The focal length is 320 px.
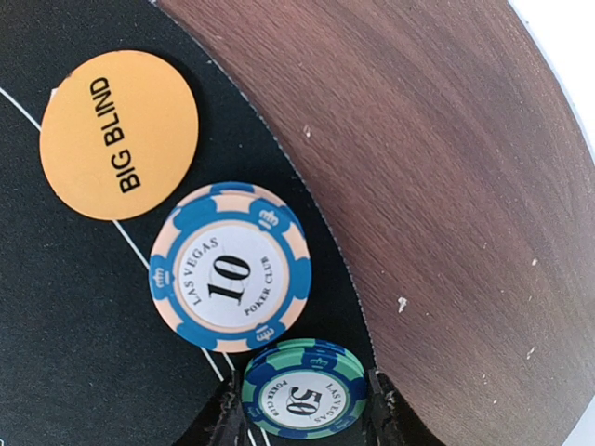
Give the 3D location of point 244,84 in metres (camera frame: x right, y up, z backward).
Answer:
(-0.017, 0.041, -0.088)

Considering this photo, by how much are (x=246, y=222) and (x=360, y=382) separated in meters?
0.058

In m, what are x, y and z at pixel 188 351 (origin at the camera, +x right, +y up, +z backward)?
(-0.035, -0.041, -0.088)

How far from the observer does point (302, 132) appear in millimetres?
94

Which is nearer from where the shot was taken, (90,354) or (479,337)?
(90,354)

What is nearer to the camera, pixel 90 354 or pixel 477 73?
pixel 90 354

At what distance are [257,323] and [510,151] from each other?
12.8 centimetres

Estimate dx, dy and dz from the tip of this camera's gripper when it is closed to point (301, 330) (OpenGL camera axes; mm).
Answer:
(-2, 20, -5)

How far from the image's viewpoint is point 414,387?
0.381 feet

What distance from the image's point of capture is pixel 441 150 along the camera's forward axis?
4.26 inches

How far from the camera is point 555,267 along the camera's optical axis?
139 mm

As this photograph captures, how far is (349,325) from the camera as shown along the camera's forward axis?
0.101 metres

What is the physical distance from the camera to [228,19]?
0.084 metres

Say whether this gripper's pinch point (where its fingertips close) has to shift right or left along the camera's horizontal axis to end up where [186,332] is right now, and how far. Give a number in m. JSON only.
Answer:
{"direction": "left", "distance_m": 0.030}

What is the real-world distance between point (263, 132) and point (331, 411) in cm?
8.6

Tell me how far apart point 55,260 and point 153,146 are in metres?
0.047

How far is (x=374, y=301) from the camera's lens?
4.16 inches

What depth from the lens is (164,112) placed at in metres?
0.076

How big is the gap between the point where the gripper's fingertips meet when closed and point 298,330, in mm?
20

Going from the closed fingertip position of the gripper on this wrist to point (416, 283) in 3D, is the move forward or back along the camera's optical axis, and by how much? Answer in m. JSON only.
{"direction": "forward", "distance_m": 0.018}

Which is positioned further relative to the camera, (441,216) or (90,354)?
(441,216)

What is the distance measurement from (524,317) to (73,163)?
0.671 feet

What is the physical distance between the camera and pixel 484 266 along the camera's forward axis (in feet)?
0.393

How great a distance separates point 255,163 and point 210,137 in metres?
0.015

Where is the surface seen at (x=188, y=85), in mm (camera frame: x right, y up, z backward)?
(-32, 39, -81)
